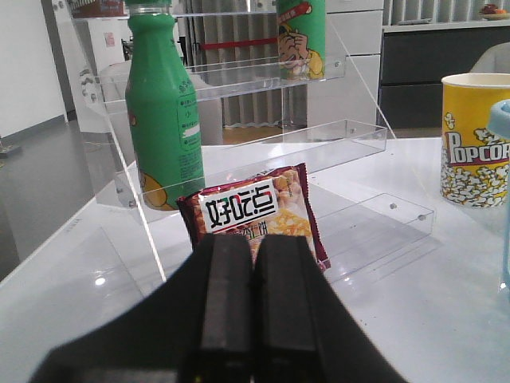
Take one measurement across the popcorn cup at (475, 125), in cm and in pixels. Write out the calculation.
Real size ≈ 19.7 cm
Edge pixels: (475, 73), (475, 207)
Size in pixels = 207 − 73 = 134 px
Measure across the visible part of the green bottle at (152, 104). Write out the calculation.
Real size ≈ 6.5 cm
Edge pixels: (126, 107), (197, 100)
Size in pixels = √((197 − 126)² + (107 − 100)²) = 71 px
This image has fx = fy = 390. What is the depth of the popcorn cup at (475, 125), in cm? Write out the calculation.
Distance = focal length × real size ÷ size in pixels = 390 × 19.7 ÷ 134 = 57.3 cm
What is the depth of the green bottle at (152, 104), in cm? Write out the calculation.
Distance = focal length × real size ÷ size in pixels = 390 × 6.5 ÷ 71 = 35.7 cm
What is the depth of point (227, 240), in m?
0.108
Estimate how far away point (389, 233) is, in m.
0.519
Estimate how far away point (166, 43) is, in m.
0.350
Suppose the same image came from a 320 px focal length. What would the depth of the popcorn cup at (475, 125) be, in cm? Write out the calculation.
Distance = focal length × real size ÷ size in pixels = 320 × 19.7 ÷ 134 = 47.0 cm
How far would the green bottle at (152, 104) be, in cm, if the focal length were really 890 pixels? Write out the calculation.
Distance = focal length × real size ÷ size in pixels = 890 × 6.5 ÷ 71 = 81.5 cm
